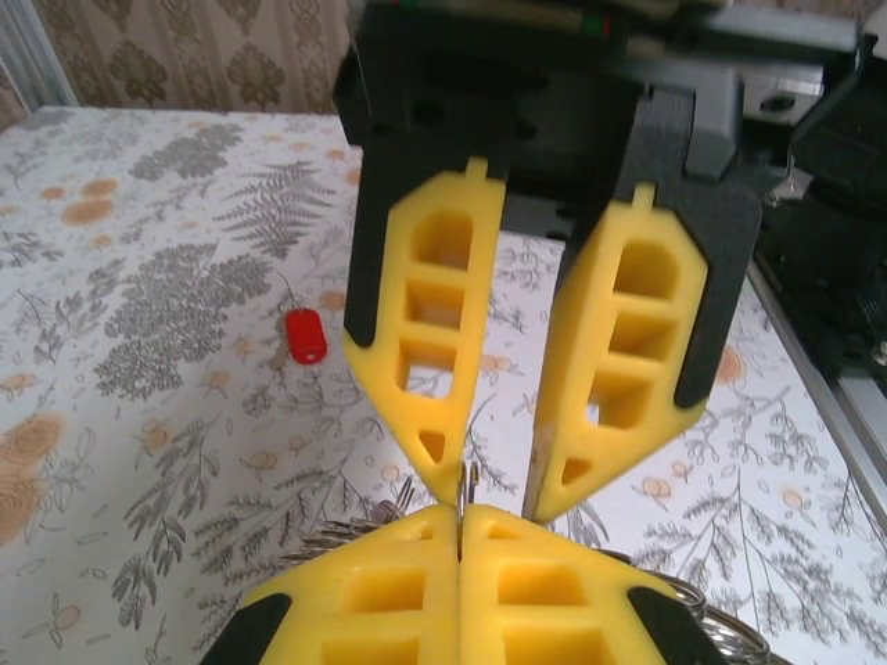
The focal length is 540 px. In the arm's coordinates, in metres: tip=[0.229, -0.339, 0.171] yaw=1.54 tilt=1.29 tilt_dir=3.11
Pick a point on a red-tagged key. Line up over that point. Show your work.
Red-tagged key: pixel (304, 337)
Going straight down, the gripper lands: below the picture
Gap right in the picture ≈ -0.096 m
Gap up in the picture ≈ 0.204 m
Picture right, in the arm's axes = (cos(yaw), sin(yaw)) = (cos(1.54), sin(1.54)) = (0.031, 1.000)
Picture up, in the arm's axes = (-sin(yaw), cos(yaw)) = (-1.000, 0.031)
Move = gap right · picture right + gap up · picture up = -0.096 · (0.031, 1.000) + 0.204 · (-1.000, 0.031) = (-0.207, -0.090) m
New position = tip + move = (0.229, -0.339) + (-0.207, -0.090) = (0.022, -0.429) m
Distance to move = √((-0.207)² + (-0.090)²) = 0.226 m
Lined up to begin with (within 0.02 m)? 0.226 ≥ 0.02, so no
